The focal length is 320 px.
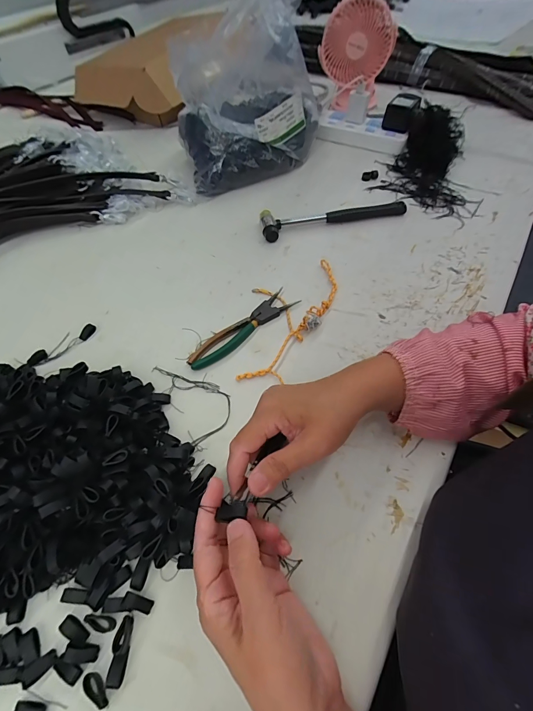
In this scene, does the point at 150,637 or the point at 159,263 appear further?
the point at 159,263

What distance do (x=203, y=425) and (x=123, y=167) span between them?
1.837ft

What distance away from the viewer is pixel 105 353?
0.409 m

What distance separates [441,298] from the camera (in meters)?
0.428

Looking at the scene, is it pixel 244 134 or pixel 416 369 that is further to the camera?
pixel 244 134

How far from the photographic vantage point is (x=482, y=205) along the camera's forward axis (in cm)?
54.7

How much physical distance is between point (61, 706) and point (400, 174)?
0.811m

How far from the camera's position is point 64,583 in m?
0.272

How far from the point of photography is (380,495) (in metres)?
0.297

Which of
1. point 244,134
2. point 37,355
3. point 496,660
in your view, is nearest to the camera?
point 496,660

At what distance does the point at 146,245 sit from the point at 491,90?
91.5cm

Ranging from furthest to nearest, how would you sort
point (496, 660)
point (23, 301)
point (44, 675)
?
point (23, 301)
point (44, 675)
point (496, 660)

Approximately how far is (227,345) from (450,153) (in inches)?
23.37

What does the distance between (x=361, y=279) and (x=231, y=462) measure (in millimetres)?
321

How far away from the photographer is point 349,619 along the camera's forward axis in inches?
9.71

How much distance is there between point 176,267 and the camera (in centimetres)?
49.0

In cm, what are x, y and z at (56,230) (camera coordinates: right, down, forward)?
(-36.2, -21.6, 55.7)

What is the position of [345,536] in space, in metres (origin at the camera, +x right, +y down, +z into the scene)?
(0.069, 0.157, 0.280)

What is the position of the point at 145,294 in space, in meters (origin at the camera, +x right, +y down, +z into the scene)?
(-0.175, -0.089, 0.467)

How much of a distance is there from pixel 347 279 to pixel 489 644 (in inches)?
15.34

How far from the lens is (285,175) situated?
2.050 feet

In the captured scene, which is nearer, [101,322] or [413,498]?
[413,498]

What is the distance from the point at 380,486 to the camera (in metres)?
0.302
